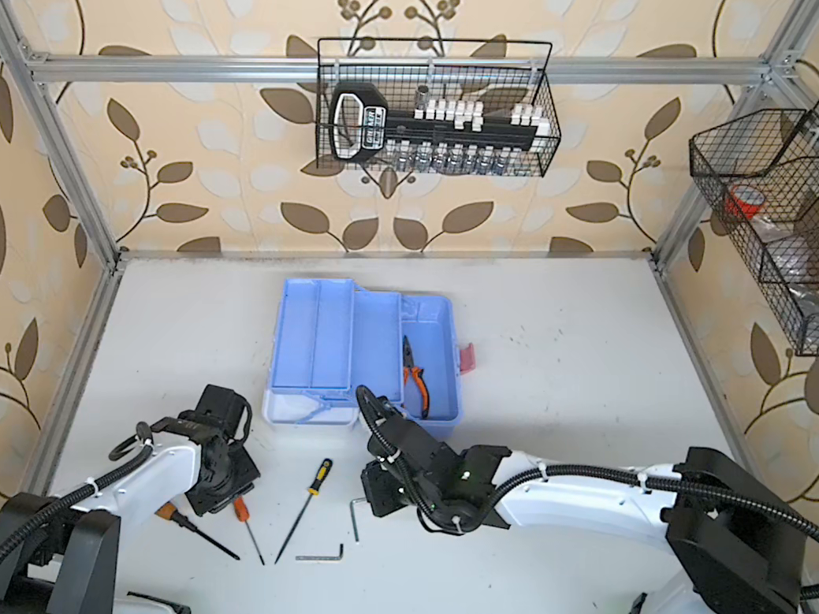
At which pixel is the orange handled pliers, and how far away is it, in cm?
(410, 371), 103.2 cm
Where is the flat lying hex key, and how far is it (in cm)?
(339, 557), 84.2 cm
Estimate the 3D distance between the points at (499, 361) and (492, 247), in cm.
29.6
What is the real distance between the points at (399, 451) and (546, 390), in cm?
49.1
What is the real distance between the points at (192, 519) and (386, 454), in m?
0.395
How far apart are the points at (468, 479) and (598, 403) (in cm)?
48.9
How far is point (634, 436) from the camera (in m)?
0.964
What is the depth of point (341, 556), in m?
0.845
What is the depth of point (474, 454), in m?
0.648
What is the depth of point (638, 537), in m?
0.498
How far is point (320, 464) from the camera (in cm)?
92.7
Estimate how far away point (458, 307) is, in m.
1.156
